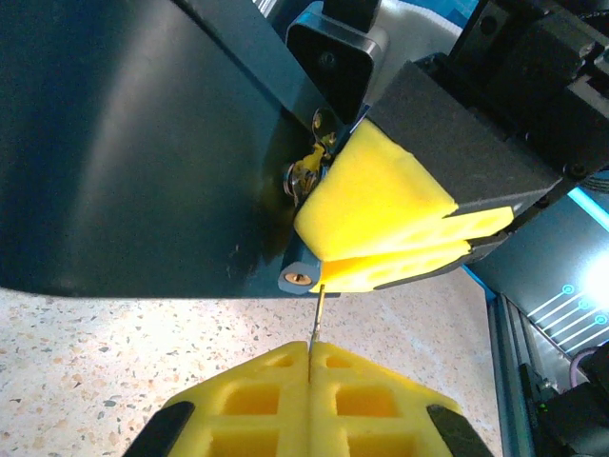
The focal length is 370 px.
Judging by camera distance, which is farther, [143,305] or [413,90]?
[143,305]

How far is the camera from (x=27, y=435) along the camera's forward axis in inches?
5.47

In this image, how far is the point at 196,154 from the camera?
7.3 centimetres

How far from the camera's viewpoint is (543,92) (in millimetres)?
112

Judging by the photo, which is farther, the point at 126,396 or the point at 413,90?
the point at 126,396

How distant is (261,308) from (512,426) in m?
0.30

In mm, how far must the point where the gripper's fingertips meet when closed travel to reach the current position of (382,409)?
25

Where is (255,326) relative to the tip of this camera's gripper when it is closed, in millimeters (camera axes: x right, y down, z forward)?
(-34, 32, 158)

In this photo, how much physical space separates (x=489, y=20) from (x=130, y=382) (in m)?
0.21

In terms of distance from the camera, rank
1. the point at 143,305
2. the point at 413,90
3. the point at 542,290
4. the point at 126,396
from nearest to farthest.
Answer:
the point at 413,90 < the point at 126,396 < the point at 143,305 < the point at 542,290

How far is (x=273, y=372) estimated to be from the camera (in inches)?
2.95

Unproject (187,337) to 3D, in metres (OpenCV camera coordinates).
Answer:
(-0.067, 0.063, 0.212)

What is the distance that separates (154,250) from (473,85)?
0.387 feet

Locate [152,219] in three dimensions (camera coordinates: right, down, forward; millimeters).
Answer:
(-28, -2, 68)

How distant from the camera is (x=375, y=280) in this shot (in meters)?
0.13

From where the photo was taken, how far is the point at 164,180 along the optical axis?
67mm

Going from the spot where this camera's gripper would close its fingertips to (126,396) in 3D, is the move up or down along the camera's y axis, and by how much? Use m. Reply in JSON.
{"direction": "down", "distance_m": 0.044}

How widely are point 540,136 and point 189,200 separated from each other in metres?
0.11

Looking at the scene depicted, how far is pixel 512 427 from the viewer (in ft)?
1.22

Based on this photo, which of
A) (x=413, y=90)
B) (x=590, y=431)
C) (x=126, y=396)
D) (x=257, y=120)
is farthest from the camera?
(x=590, y=431)

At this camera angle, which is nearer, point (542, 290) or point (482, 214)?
point (482, 214)

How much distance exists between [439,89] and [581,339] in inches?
29.67

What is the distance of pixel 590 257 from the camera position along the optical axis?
62.5cm

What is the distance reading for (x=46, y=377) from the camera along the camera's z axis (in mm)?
155

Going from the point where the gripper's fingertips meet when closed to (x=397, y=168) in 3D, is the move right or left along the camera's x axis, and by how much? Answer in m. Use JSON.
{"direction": "right", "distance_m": 0.023}

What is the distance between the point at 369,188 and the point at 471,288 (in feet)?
1.90

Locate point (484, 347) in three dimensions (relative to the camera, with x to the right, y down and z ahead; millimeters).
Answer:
(229, 153, 468)
